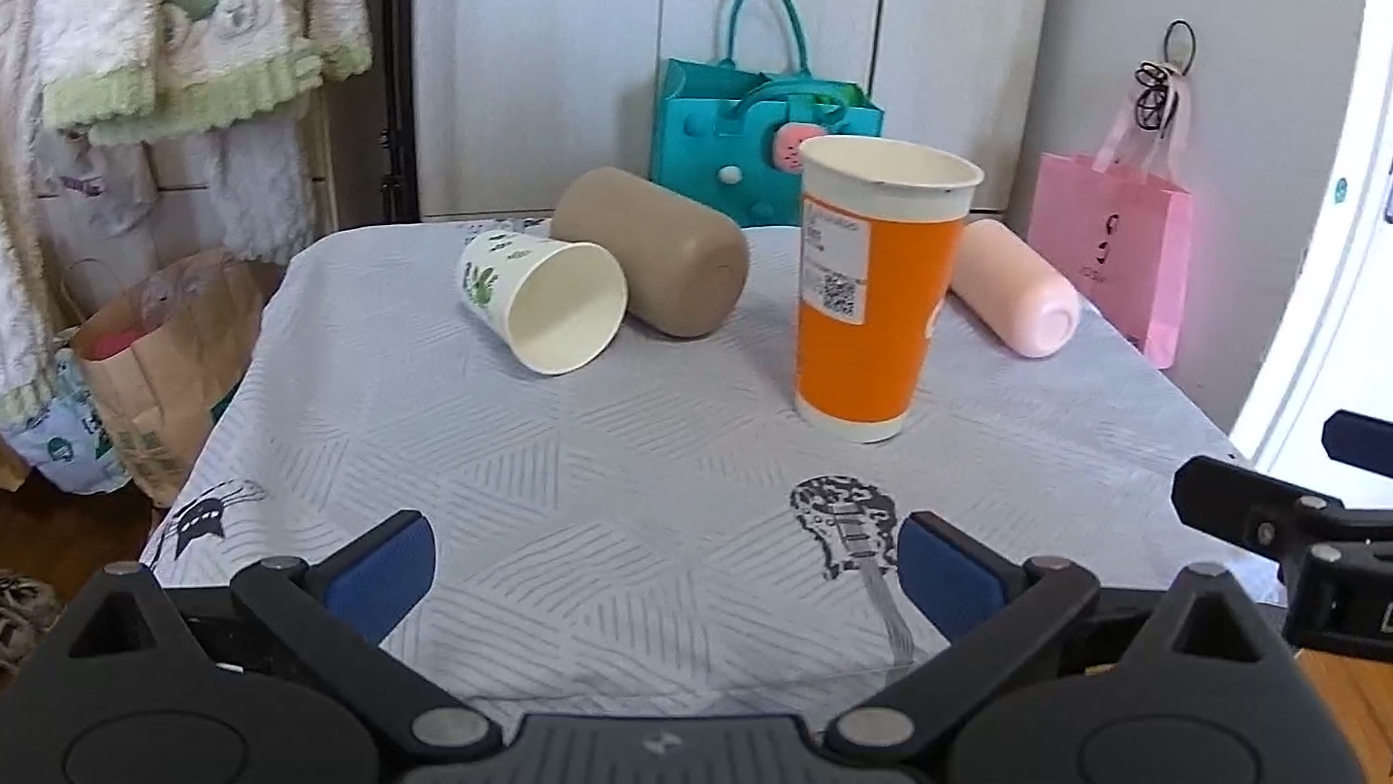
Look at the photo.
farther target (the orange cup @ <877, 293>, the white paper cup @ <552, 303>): white paper cup
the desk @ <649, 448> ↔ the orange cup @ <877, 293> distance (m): 0.12
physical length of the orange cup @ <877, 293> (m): 0.14
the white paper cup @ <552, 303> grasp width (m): 0.09
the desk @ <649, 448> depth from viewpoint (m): 0.32
